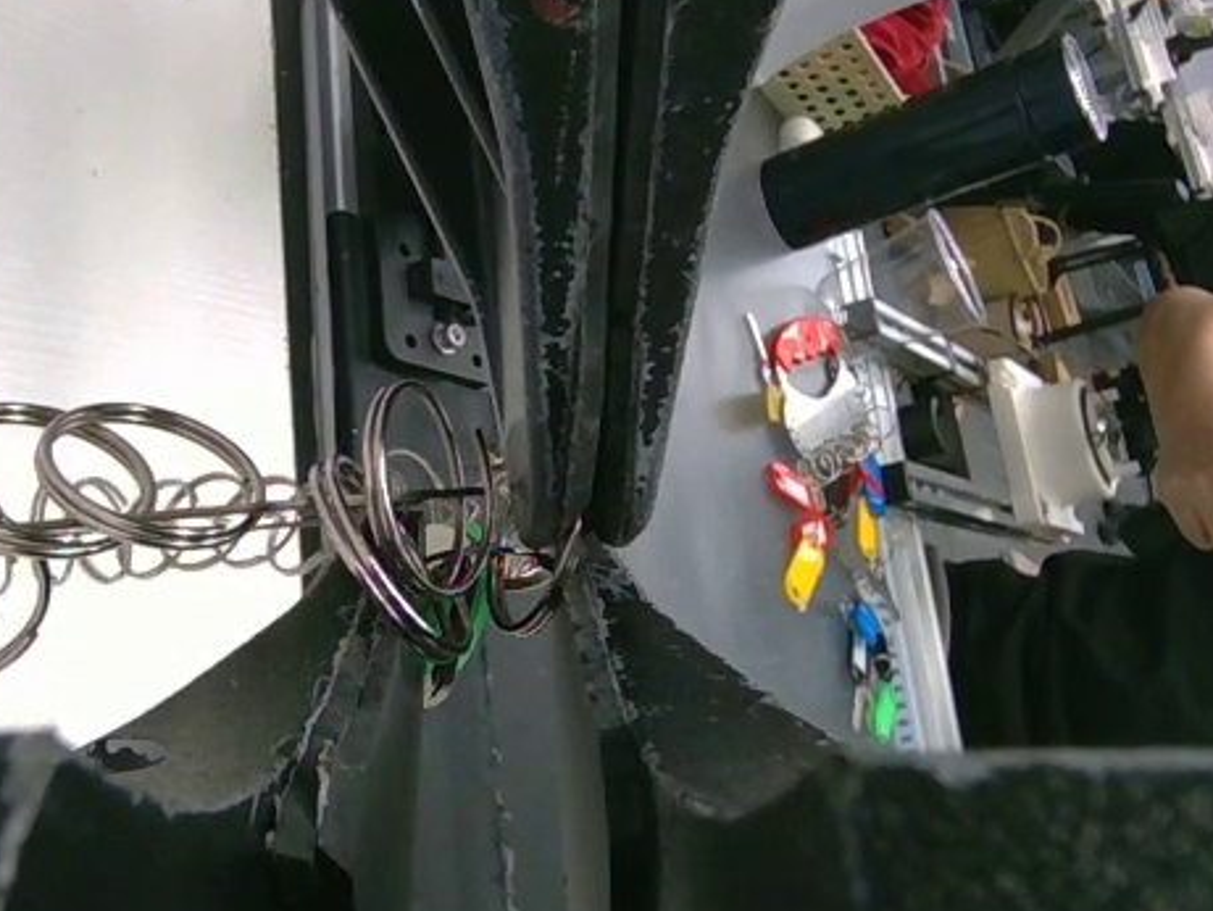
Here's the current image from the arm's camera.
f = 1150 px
The longest visible dimension of the black cylinder near (1009, 117) is 20.7 centimeters.
A grasp on the black cylinder near (1009, 117) requires a jaw opening of about 6.5 centimeters.
